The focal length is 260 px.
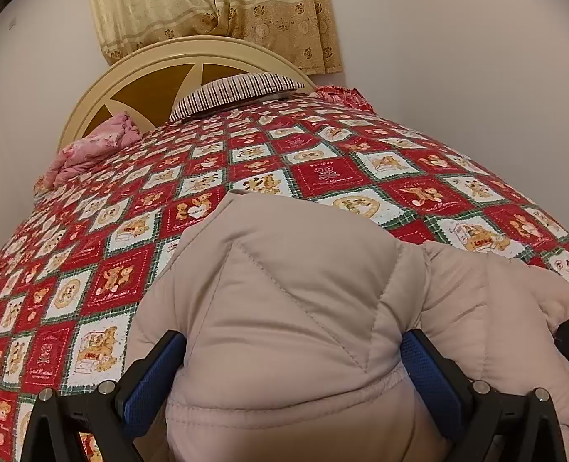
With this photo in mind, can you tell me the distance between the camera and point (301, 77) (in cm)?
135.5

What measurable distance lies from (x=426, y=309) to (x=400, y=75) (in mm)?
1845

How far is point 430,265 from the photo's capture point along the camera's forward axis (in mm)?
109

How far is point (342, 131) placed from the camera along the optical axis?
516 millimetres

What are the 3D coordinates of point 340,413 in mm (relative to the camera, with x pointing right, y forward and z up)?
(18, 67, -59)

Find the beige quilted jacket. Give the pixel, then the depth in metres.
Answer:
(290, 287), 0.089 metres

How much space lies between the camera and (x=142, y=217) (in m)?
0.346

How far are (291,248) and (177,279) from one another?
52 millimetres

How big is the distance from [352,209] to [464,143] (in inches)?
50.71

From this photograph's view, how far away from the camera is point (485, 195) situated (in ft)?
0.875

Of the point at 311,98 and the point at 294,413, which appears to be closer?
the point at 294,413

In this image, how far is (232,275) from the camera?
0.094 metres

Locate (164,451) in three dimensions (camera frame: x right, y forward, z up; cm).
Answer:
(-4.8, 6.3, -8.2)

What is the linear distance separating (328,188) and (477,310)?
0.249 m

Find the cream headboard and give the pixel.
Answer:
(95, 96)

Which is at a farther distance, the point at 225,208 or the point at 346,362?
the point at 225,208

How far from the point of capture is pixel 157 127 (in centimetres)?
132.2

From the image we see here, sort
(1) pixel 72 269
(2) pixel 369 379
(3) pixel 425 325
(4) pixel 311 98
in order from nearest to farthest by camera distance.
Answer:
(2) pixel 369 379, (3) pixel 425 325, (1) pixel 72 269, (4) pixel 311 98

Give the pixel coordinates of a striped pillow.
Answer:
(236, 92)

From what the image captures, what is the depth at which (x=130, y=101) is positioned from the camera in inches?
46.75
